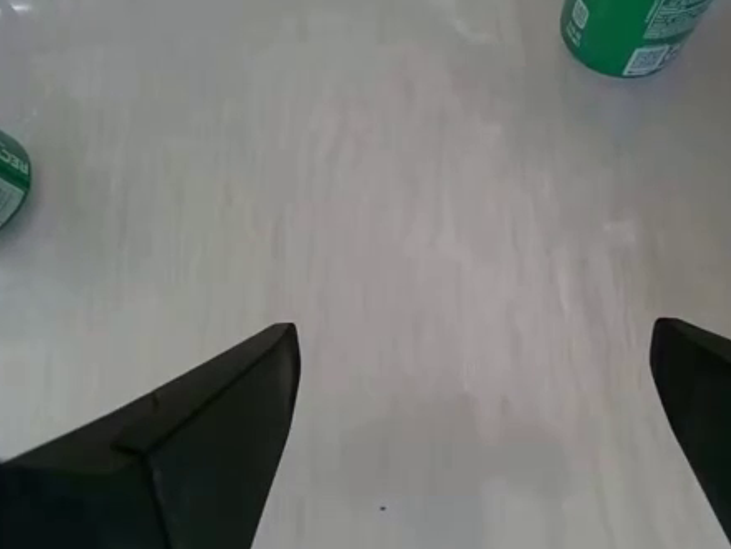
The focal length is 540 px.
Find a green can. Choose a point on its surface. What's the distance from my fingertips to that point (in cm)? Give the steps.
Where the fingertips would meet: pixel (479, 353), depth ≈ 10.9 cm
Green can: pixel (637, 4), depth ≈ 23.1 cm
Forward = object depth − fingertip depth = 23.1 − 10.9 = 12.2 cm
Right of the fingertips ≈ 8.1 cm
Down from the fingertips ≈ -13.1 cm
Distance = √(forward² + right² + down²) = √(12.2² + 8.1² + (-13.1)²) = 19.6 cm
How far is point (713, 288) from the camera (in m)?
0.255
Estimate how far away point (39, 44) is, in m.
0.303
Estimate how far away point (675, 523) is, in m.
0.226
